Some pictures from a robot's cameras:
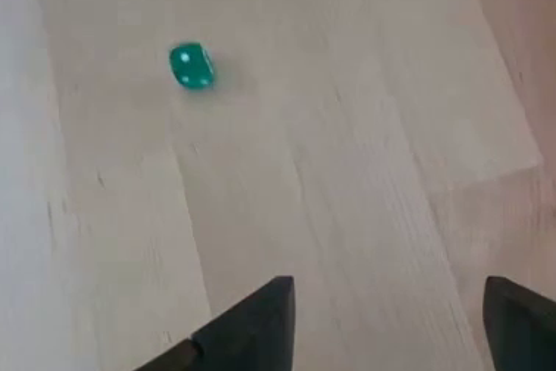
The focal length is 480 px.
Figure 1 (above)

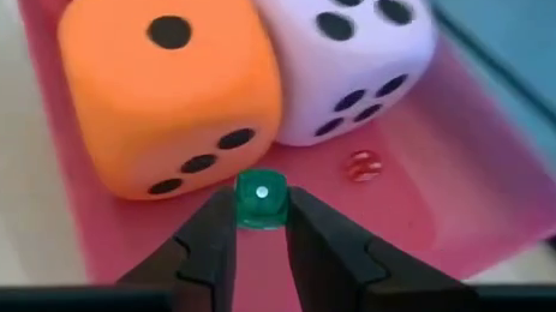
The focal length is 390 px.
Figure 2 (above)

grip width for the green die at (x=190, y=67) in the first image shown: 0.6 in
